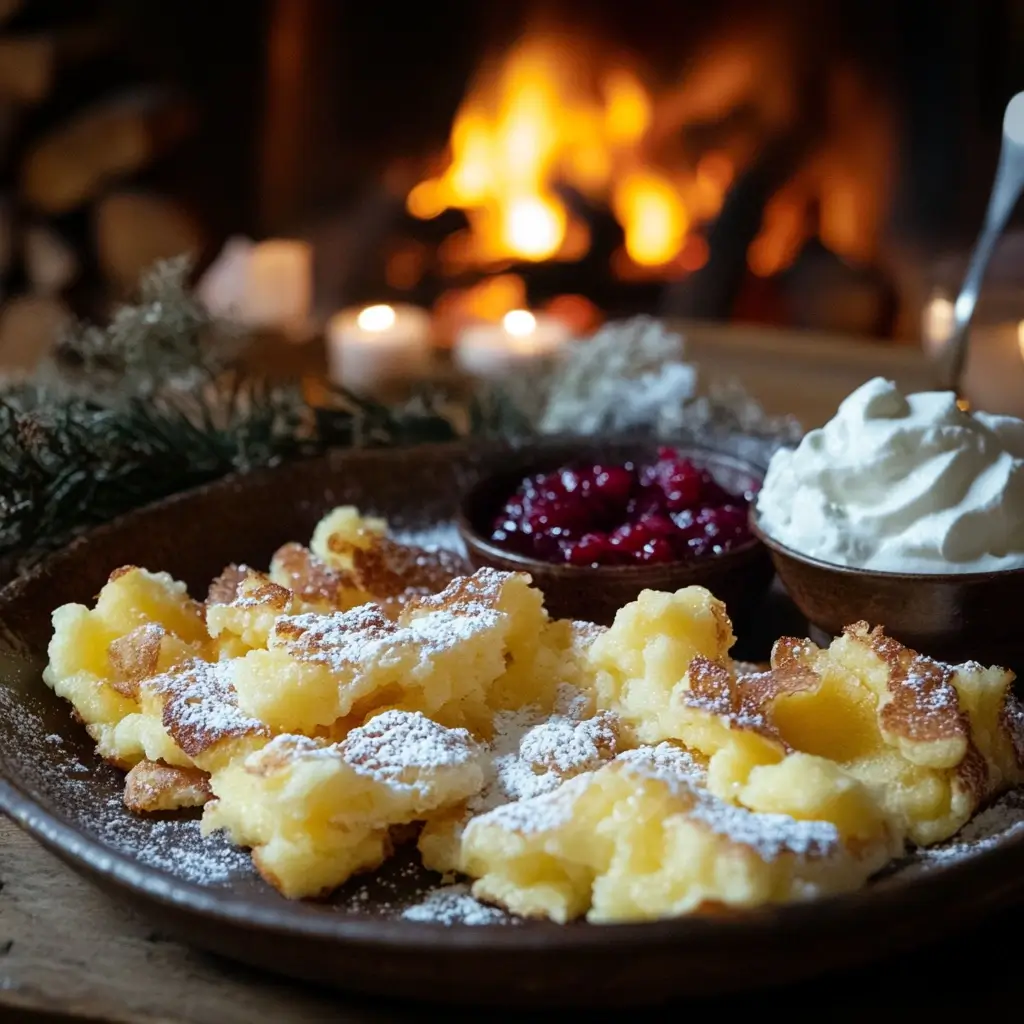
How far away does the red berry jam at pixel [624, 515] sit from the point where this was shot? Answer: Around 61.8 cm.
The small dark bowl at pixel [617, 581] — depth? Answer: Close to 58.0 cm.
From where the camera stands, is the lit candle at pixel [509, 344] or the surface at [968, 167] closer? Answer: The lit candle at pixel [509, 344] sits closer.
